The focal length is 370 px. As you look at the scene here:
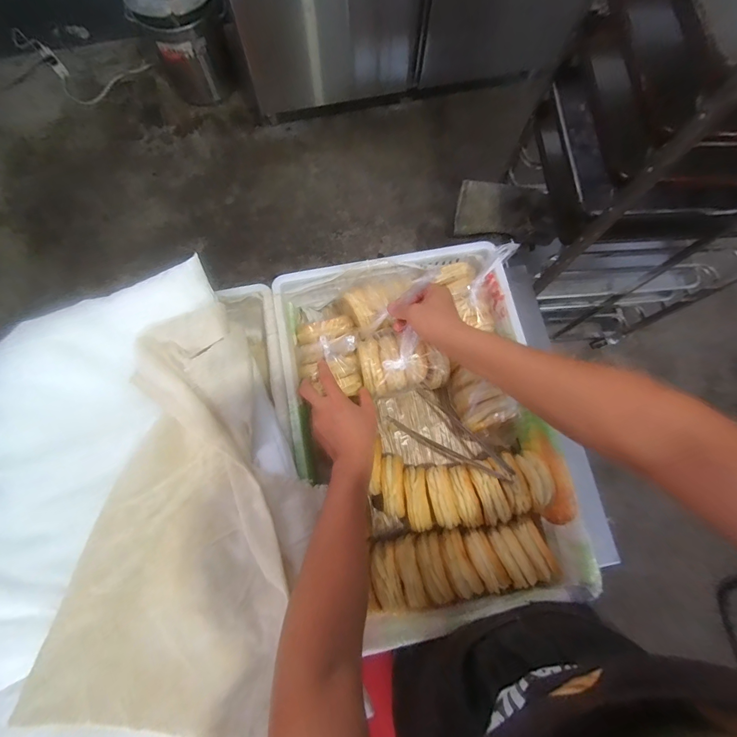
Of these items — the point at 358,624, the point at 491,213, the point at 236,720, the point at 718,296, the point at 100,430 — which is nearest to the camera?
the point at 358,624

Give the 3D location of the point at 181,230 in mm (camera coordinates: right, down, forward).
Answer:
(-891, -658, 1751)

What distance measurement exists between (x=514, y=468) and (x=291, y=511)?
356mm

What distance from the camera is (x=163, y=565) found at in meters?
0.510

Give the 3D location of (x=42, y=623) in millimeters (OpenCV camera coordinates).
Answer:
(-431, 336, 486)

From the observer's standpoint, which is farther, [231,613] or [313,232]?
[313,232]

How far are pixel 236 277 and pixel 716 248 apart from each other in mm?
1734

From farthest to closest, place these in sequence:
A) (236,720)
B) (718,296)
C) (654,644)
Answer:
1. (718,296)
2. (654,644)
3. (236,720)

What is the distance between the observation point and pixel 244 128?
6.036 feet

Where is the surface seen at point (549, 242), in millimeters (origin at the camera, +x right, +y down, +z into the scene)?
(566, -395, 1151)

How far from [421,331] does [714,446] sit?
32.5 cm

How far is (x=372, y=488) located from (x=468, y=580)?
19.9 cm

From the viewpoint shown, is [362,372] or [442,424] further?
[442,424]

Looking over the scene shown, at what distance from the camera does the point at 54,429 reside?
57.3 cm

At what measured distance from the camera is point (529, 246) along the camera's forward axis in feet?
3.667

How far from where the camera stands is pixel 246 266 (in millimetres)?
1733

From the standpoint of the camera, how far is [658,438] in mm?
339

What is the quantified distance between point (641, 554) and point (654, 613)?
19.1 cm

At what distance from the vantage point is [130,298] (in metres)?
0.607

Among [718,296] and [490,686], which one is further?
[718,296]

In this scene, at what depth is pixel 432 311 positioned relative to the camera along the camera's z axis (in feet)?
1.654

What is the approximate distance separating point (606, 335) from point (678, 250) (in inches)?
23.10

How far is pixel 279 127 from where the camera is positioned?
1.884m
